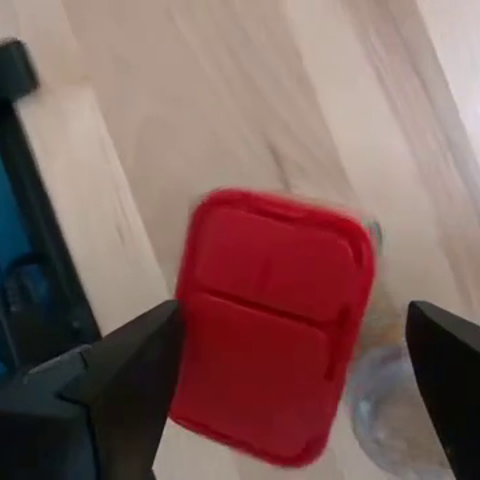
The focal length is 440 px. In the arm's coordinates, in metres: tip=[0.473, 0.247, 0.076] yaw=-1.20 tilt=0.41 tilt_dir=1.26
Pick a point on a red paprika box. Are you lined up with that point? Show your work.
Red paprika box: at (272, 320)
Spot straight below the gripper: (296, 313)
Error right in the image: about -0.004 m
Error up in the image: about 0.000 m
Image right, in the arm's axes = (cos(yaw), sin(yaw)) = (cos(-1.20), sin(-1.20)) = (0.362, -0.932)
Image up, in the arm's axes = (-sin(yaw), cos(yaw)) = (0.932, 0.362)
Move = error right * image right + error up * image up = -0.004 * (0.362, -0.932) + 0.000 * (0.932, 0.362) = (-0.001, 0.004) m
New position = tip + move = (0.473, 0.247) + (-0.001, 0.004) = (0.472, 0.251) m
Distance to move = sqrt((-0.001)^2 + 0.004^2) = 0.004 m
Lined up (within 0.02 m)? 0.004 < 0.02, so yes
